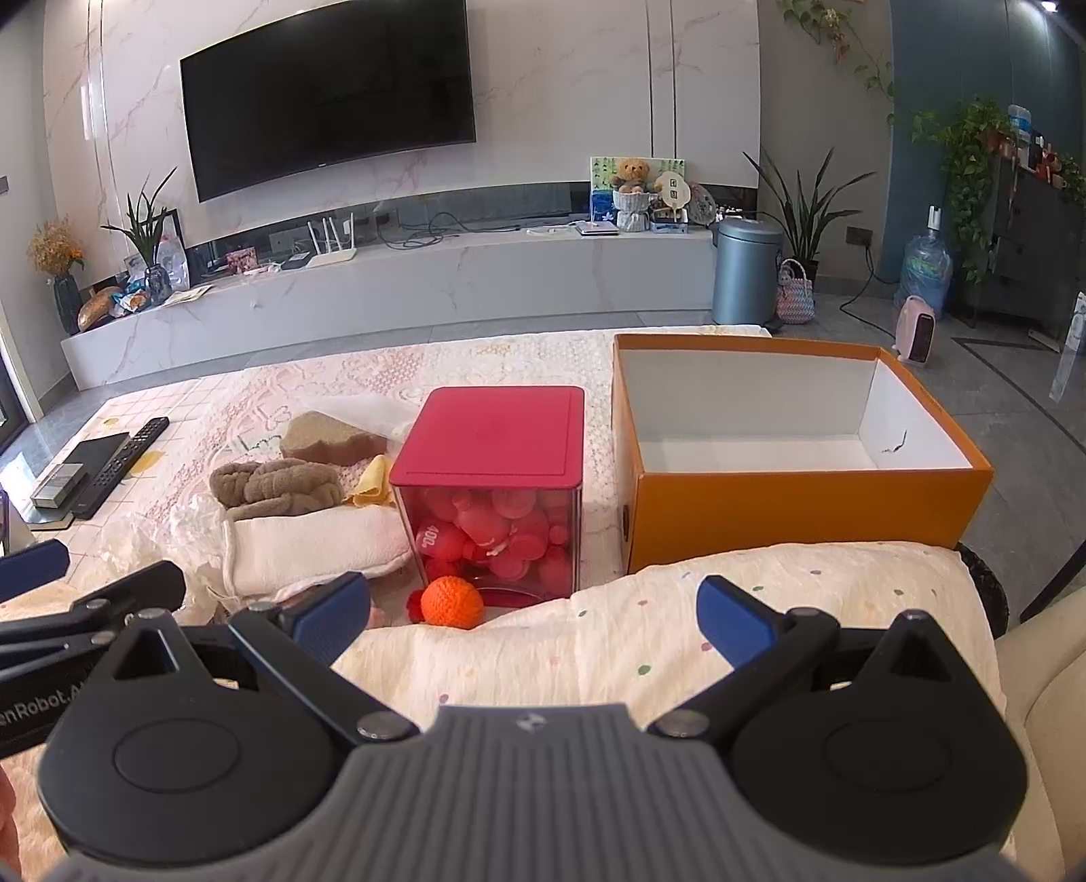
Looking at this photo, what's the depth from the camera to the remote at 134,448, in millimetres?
Maybe 553mm.
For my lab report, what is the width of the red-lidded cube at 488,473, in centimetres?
Just about 11.5cm.
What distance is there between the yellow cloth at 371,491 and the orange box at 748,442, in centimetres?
Somewhere around 37.7cm.
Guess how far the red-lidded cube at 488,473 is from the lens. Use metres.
Depth: 0.301m.
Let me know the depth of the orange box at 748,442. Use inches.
The camera is 19.8in from the orange box at 748,442.
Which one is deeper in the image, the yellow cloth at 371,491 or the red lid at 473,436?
It would be the yellow cloth.
